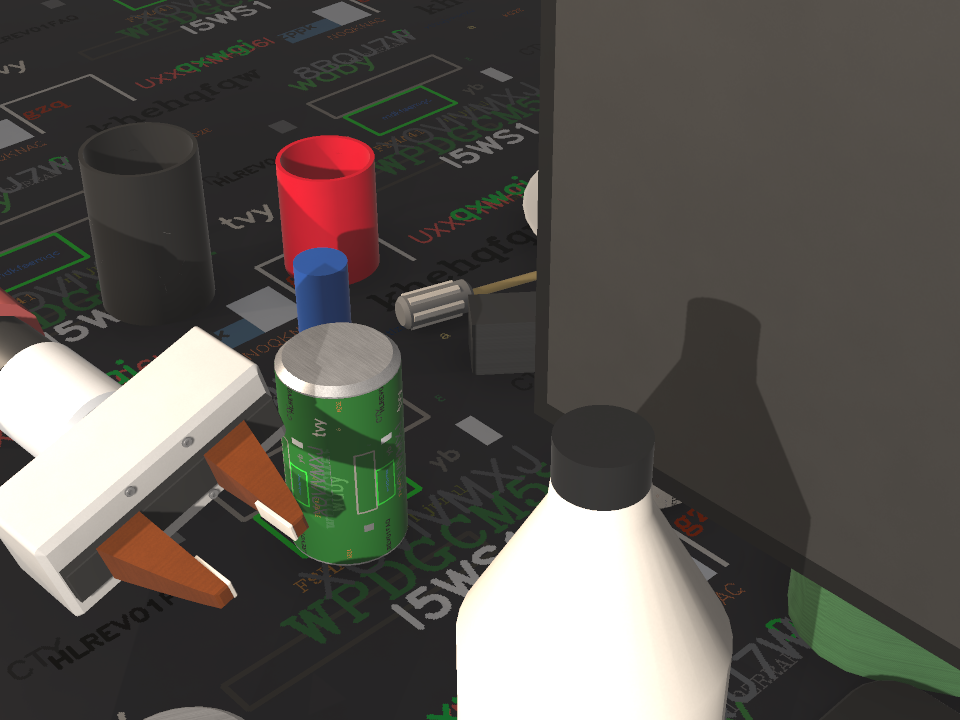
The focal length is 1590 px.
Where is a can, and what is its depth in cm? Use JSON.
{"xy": [344, 440], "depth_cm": 81.9}
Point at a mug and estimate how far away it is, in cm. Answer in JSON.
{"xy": [148, 222], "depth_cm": 102.5}
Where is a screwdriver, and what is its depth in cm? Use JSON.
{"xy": [445, 300], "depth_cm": 105.8}
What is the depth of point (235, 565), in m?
0.875
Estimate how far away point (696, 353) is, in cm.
67.2
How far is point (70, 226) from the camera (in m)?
1.178
